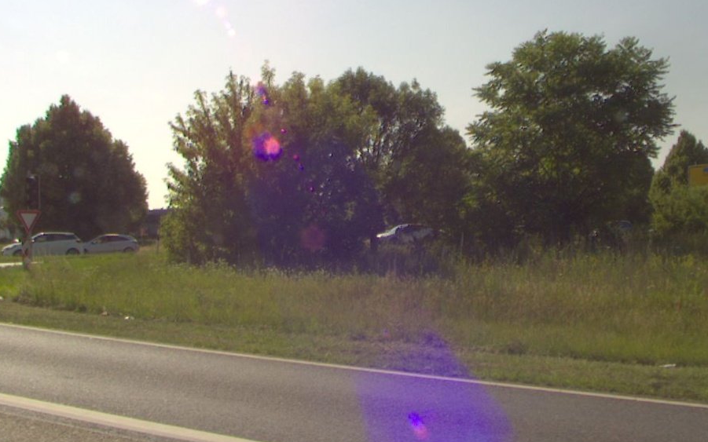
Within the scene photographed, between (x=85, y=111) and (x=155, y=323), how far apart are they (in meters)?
44.5

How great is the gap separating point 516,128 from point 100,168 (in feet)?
100

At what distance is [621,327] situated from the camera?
12.2 metres

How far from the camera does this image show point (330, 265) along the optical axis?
75.3 feet

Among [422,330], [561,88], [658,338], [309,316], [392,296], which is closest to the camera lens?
[658,338]

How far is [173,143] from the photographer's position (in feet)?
90.3

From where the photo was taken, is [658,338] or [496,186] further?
[496,186]

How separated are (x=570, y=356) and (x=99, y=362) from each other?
5.95 metres

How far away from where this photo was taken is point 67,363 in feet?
29.9

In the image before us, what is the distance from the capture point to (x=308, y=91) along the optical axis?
29494 millimetres

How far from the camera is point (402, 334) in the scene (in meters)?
11.5

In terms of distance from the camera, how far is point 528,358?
9.88 meters

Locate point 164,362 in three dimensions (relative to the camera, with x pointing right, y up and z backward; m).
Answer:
(-2.31, -1.66, -9.31)

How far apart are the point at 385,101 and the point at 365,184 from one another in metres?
6.19

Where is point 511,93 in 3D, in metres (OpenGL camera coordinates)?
(6.71, 5.26, -33.37)

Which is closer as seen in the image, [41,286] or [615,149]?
[41,286]

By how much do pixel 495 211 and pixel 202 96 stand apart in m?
12.4

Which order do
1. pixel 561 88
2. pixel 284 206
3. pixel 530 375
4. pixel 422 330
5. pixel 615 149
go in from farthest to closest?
pixel 615 149 > pixel 561 88 > pixel 284 206 > pixel 422 330 > pixel 530 375

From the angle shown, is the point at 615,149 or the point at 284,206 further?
the point at 615,149

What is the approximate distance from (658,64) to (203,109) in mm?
19710

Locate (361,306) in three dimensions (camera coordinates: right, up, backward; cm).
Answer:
(12, -136, -1276)

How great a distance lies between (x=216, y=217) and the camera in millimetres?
26349

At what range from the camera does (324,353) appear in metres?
9.96
